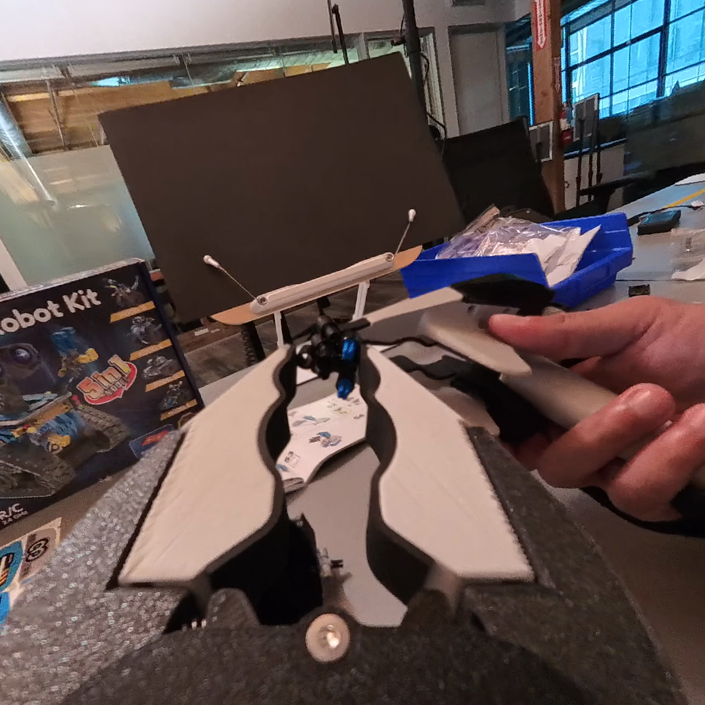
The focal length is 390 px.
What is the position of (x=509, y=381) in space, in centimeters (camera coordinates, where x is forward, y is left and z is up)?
(19.9, -7.7, -1.6)

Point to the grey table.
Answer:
(654, 625)

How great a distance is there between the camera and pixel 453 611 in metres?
0.059

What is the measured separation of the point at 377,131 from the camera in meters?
0.605

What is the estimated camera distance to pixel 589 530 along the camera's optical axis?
239 mm

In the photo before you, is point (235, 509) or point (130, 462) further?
point (130, 462)

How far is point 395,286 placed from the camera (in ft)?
13.619

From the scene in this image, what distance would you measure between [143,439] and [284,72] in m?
4.881

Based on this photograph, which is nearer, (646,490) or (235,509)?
(235,509)

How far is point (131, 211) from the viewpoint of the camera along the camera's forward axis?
3569mm

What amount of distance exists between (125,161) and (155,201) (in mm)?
60

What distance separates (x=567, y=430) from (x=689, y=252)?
0.663 m

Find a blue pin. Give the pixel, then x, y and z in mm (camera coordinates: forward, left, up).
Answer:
(349,349), at (145, 2, 0)

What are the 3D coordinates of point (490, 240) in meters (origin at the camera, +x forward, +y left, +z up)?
(0.679, -0.226, 0.179)

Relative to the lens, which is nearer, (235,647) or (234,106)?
(235,647)

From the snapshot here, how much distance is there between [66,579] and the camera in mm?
57

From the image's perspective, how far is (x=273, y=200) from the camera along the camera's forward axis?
0.546 metres

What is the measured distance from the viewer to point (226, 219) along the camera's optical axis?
526 millimetres

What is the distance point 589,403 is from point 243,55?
4.738 m
